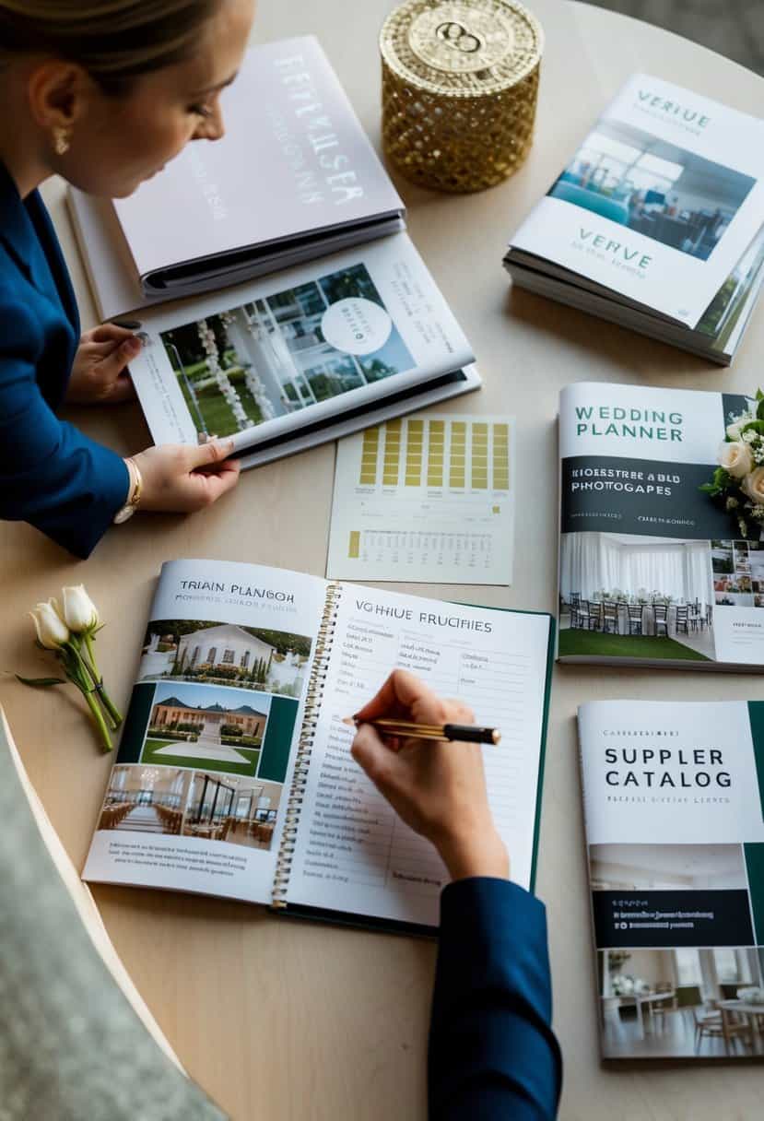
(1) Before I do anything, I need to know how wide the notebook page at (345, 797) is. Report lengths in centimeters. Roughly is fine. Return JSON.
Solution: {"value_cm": 15}
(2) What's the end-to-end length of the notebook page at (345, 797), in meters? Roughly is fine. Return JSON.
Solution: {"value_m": 0.21}
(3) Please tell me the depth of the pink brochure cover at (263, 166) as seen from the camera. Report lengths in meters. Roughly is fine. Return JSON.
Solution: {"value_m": 1.28}
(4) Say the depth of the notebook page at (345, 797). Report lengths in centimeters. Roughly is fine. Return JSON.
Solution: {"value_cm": 105}
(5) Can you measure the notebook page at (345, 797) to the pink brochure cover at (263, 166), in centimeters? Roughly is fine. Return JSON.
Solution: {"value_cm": 52}
